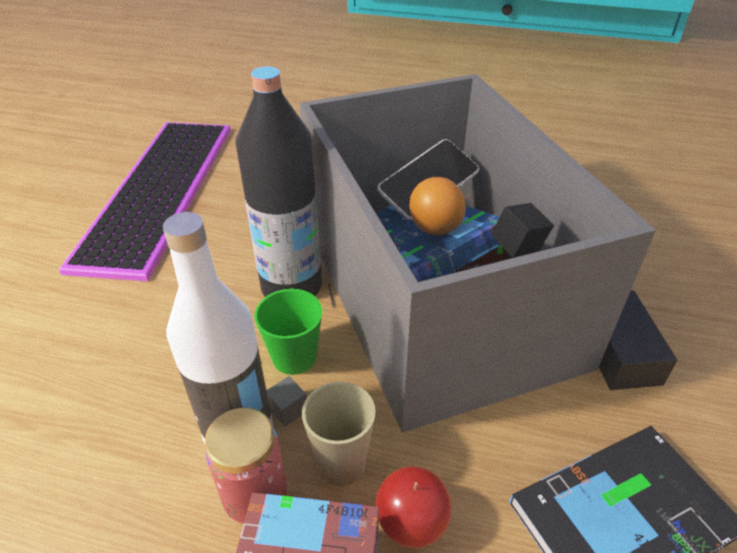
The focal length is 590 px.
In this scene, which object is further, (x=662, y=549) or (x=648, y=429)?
(x=648, y=429)

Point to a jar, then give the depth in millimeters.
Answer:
(244,459), 516 millimeters

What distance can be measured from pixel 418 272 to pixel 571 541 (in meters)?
0.31

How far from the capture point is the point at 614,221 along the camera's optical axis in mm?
619

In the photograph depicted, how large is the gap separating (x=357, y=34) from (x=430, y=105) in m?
0.80

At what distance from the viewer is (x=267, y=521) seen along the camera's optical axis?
20.21 inches

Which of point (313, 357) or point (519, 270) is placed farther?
point (313, 357)

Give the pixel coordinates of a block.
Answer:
[286, 400]

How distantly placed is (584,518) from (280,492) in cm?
29.7

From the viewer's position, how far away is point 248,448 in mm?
524

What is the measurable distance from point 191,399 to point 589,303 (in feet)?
1.37

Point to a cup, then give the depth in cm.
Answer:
[288, 321], 74.1 cm

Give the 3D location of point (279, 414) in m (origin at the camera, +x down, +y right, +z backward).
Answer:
(0.154, -0.100, -0.662)

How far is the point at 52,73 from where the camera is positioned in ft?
4.46

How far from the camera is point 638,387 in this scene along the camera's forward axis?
0.71m

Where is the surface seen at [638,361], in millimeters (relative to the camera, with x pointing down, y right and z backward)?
(98, 309, -676)

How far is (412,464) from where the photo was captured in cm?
63.7

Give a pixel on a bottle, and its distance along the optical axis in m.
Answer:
(279, 189), 0.682 m

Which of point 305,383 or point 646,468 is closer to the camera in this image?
point 646,468

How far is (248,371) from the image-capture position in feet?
1.79

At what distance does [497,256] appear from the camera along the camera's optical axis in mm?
816
